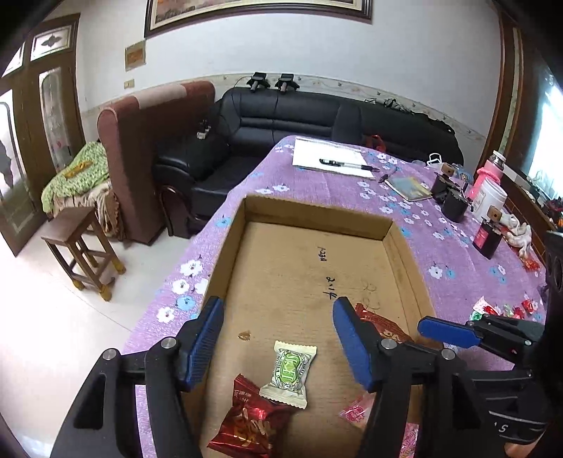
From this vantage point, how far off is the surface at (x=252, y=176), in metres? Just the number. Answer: 0.386
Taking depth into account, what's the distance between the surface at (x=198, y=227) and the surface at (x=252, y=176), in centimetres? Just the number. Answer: 96.9
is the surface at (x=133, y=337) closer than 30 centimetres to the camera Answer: Yes.
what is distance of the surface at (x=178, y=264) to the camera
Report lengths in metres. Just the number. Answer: 0.224
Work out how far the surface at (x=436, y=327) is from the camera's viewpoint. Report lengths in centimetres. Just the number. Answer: 13.0
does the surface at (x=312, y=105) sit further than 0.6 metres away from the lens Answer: Yes.
